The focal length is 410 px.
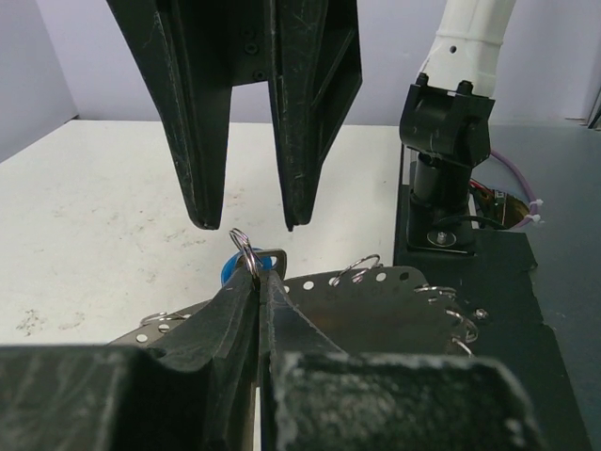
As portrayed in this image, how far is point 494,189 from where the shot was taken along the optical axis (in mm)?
551

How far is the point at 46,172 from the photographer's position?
26.17 inches

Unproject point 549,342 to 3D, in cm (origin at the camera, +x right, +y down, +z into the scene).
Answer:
(20.9, 9.8, 35.4)

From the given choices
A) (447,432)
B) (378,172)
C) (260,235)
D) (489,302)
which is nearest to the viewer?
(447,432)

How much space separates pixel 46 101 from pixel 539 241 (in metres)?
0.931

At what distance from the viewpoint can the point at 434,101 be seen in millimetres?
420

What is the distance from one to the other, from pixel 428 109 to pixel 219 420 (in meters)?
0.416

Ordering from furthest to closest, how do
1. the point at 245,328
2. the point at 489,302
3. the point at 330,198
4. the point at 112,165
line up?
the point at 112,165 → the point at 330,198 → the point at 489,302 → the point at 245,328

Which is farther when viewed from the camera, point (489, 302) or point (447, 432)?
point (489, 302)

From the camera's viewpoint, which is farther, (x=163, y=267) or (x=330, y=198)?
(x=330, y=198)

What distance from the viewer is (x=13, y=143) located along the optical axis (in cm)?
76.6

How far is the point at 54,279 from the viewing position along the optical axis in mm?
444

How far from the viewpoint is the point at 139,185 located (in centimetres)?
61.0

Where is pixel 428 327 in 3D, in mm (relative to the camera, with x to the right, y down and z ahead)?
(62, 50, 203)

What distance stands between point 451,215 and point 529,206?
0.109 metres

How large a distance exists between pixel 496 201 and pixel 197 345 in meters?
0.527

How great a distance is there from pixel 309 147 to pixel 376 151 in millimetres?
544

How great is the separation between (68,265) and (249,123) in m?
0.478

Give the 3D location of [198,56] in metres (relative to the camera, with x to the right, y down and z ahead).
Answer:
(-0.037, -0.061, 0.146)

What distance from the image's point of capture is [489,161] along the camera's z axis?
24.05 inches

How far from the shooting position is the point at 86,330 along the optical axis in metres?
0.381

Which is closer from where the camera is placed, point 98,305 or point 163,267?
point 98,305

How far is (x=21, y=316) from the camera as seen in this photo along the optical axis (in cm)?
39.9
